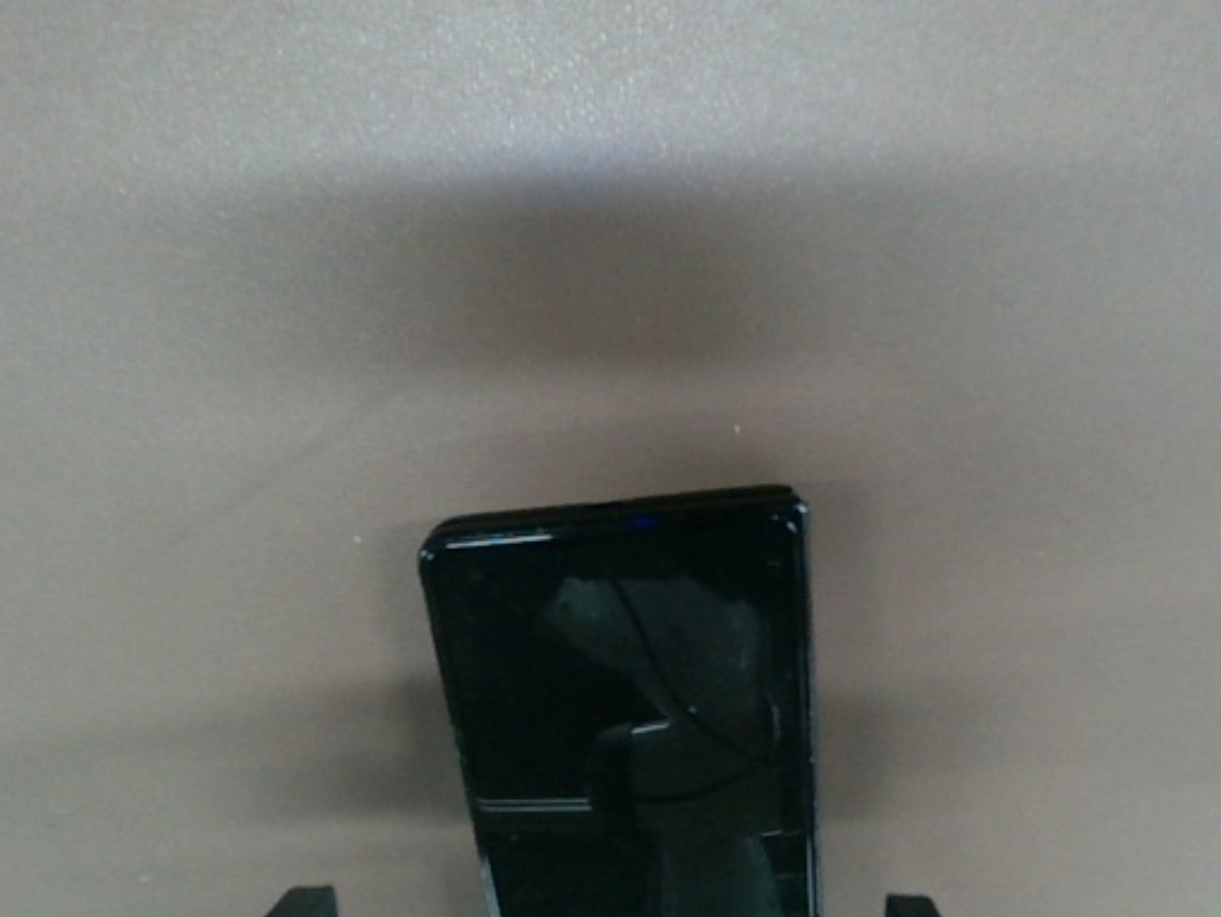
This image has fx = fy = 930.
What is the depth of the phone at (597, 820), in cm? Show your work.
Real size ≈ 6.9 cm
Edge pixels: (478, 832), (812, 800)
Apparent size = √((812 - 478)² + (832 - 800)²) = 336 px
Distance = focal length × real size / apparent size = 930 × 6.9 / 336 = 19.1 cm
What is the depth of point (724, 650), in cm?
17.6
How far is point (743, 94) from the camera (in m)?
0.148
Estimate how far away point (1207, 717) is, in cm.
20.0
